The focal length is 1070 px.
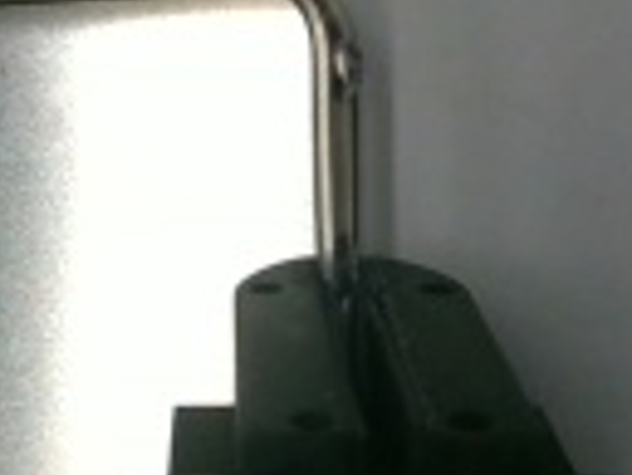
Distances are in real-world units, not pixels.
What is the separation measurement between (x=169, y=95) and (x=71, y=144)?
0.013 metres

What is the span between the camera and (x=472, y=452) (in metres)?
0.070

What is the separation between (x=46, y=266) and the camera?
0.123 meters

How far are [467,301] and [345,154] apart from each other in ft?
0.097

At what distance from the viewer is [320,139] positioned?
0.114 metres

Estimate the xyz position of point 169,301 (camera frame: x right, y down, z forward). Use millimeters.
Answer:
(-17, 7, 120)

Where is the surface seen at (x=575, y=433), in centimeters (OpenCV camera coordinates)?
(2.7, 2.0, 11.1)

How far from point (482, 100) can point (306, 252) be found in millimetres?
24

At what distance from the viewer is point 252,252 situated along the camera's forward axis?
0.384 feet

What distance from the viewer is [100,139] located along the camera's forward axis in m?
0.121

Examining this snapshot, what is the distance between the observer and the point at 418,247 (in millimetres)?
114

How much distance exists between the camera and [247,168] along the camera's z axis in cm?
11.7

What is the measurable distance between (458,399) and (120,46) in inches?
2.55

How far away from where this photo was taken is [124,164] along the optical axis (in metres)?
0.121

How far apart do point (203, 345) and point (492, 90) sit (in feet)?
0.137

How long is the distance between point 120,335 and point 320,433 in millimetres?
55

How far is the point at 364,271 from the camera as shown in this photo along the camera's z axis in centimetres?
10.8

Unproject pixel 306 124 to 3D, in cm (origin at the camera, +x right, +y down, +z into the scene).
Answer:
(-0.1, -1.2, 11.5)
